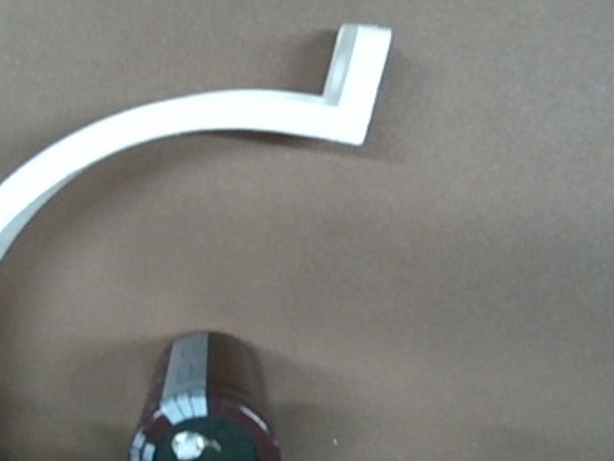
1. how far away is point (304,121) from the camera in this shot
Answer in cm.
15.2 cm
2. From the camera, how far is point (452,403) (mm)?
189 mm
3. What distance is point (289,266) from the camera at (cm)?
17.9 cm
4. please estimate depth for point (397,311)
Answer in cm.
18.4 cm
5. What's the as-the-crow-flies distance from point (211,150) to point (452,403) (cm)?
9.1 cm
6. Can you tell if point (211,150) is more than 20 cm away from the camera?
no
